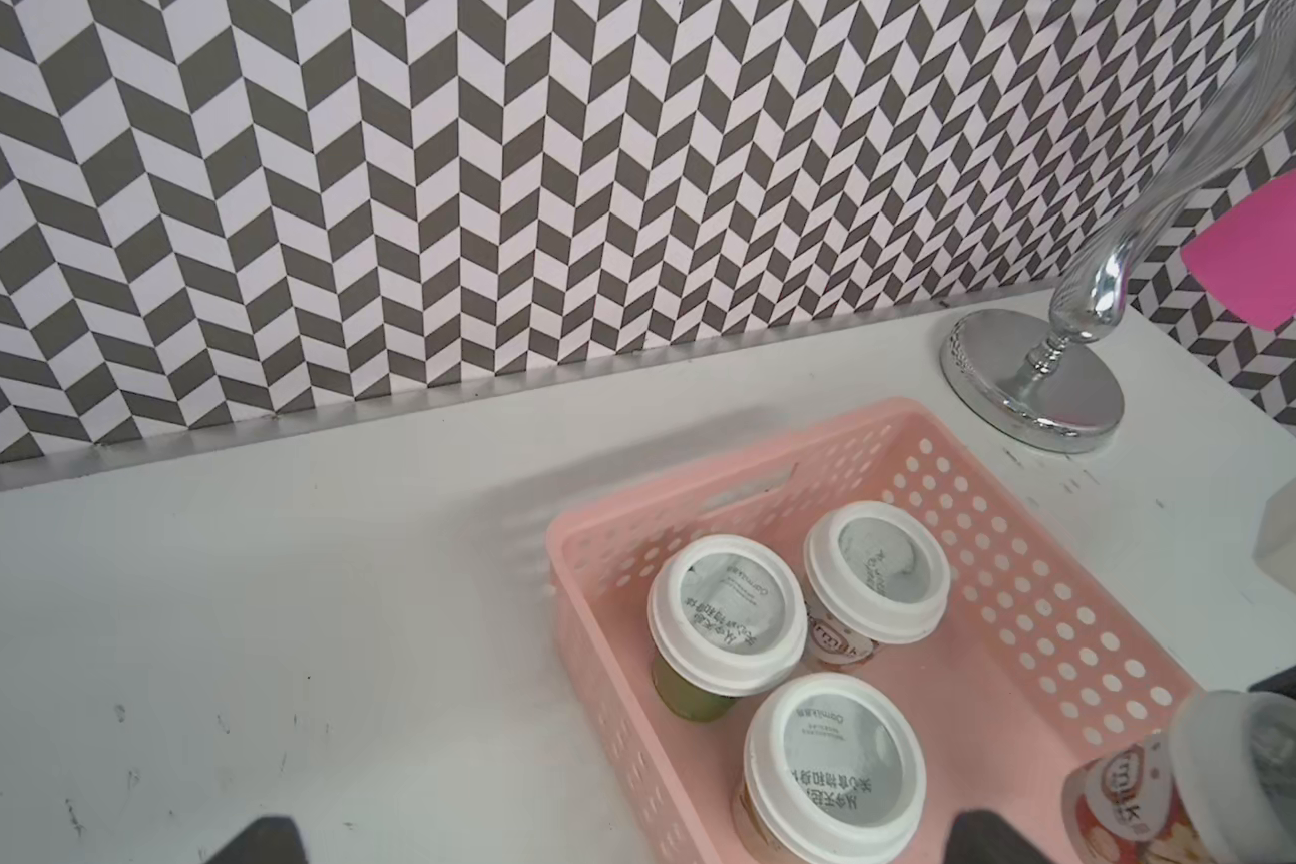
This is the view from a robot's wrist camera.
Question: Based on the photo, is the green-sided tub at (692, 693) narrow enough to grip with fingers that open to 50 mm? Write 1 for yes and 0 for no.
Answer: 0

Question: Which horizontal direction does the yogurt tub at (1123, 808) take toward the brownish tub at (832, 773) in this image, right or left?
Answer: Left

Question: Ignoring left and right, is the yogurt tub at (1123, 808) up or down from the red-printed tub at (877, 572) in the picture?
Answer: Down

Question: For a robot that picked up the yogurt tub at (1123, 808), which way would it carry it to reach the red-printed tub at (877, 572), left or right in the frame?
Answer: Left

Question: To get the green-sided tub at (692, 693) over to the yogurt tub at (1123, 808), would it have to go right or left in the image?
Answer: Right

